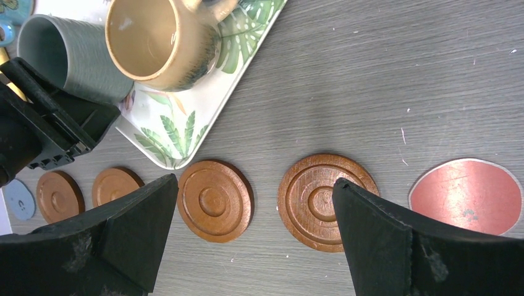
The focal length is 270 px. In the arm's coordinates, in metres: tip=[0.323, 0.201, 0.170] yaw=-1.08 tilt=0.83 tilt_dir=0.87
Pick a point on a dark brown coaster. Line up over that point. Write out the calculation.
Dark brown coaster: pixel (306, 211)
Spot straight below the gripper: (309, 152)
Offset right in the image ≈ -0.001 m
Offset up in the image ≈ -0.066 m
Image right, in the arm's axes = (cos(yaw), sin(yaw)) = (cos(-1.08), sin(-1.08)) = (0.471, -0.882)
Image up, in the arm's axes = (-sin(yaw), cos(yaw)) = (0.882, 0.471)
Move = offset right × image right + offset up × image up = -0.001 × (0.471, -0.882) + (-0.066) × (0.882, 0.471) = (-0.059, -0.030) m
Goal = tip + move = (0.323, 0.201) + (-0.059, -0.030) = (0.264, 0.171) m
Distance to move = √((-0.059)² + (-0.030)²) = 0.066 m
Already lined up (within 0.02 m)? 0.066 ≥ 0.02, so no
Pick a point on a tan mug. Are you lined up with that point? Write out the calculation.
Tan mug: pixel (162, 35)
Spot straight below the gripper: (309, 152)
Offset right in the image ≈ -0.151 m
Offset up in the image ≈ 0.127 m
Image right, in the arm's axes = (cos(yaw), sin(yaw)) = (cos(-1.08), sin(-1.08)) = (0.471, -0.882)
Image up, in the arm's axes = (-sin(yaw), cos(yaw)) = (0.882, 0.471)
Move = offset right × image right + offset up × image up = -0.151 × (0.471, -0.882) + 0.127 × (0.882, 0.471) = (0.041, 0.193) m
Goal = tip + move = (0.323, 0.201) + (0.041, 0.193) = (0.364, 0.394) m
Distance to move = √(0.041² + 0.193²) = 0.197 m
Lined up (within 0.02 m)? 0.197 ≥ 0.02, so no
